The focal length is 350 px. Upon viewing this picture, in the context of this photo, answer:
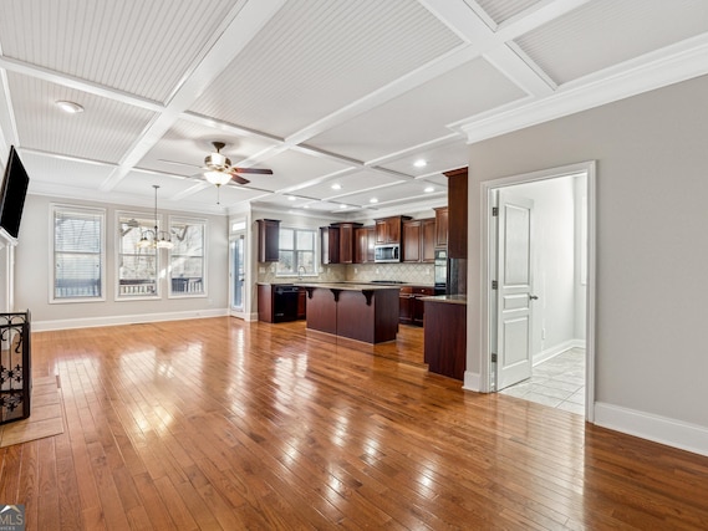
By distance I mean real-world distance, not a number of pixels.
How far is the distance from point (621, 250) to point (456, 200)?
1.86 m

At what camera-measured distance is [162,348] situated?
539 centimetres

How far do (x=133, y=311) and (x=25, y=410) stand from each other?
5268mm

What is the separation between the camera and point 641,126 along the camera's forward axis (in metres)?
2.77

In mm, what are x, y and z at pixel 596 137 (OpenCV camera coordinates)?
(2011, -1066, 2984)

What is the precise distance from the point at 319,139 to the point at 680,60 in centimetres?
320

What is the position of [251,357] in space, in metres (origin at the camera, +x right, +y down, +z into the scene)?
(-1.47, 1.32, 4.98)

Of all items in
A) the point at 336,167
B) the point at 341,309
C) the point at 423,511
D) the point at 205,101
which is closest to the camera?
the point at 423,511

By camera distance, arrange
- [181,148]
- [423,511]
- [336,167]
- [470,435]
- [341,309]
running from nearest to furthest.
[423,511]
[470,435]
[181,148]
[336,167]
[341,309]

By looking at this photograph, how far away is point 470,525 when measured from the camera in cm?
177

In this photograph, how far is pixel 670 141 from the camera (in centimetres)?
266

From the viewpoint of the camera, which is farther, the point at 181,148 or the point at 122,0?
the point at 181,148

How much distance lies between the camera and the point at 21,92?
121 inches

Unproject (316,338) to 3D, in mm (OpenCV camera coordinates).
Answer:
(-700, 1353, 6442)

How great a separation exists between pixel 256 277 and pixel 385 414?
629cm

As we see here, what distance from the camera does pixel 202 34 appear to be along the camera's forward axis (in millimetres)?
2324

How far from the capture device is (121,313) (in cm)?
752

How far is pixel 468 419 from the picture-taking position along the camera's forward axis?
303 centimetres

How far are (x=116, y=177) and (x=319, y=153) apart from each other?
3.82 m

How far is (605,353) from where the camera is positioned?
2.96m

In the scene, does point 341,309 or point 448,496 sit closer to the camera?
point 448,496

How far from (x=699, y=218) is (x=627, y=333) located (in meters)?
0.97

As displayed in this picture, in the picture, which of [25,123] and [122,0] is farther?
[25,123]
